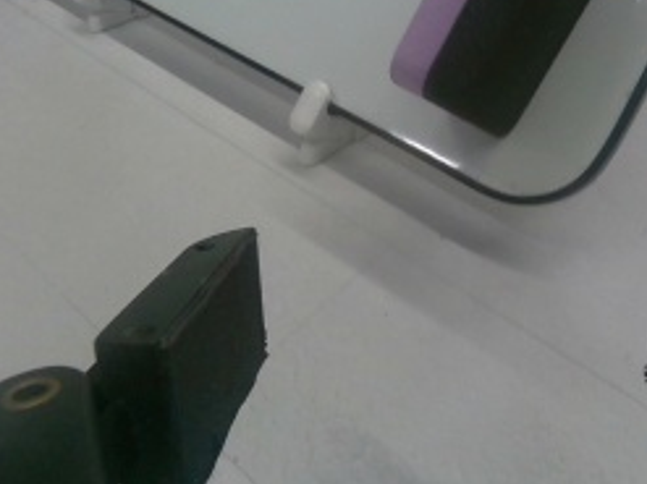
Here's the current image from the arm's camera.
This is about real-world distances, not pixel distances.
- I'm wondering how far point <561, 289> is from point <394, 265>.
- 6 cm.
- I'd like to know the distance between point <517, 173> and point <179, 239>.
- 13 cm.
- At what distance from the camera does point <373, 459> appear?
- 16 cm.
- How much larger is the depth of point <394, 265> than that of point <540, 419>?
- 4 cm.
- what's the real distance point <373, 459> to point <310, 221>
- 10 cm.
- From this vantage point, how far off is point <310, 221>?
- 23 cm.
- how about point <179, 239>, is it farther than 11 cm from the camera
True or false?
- True.
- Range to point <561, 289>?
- 20 cm.
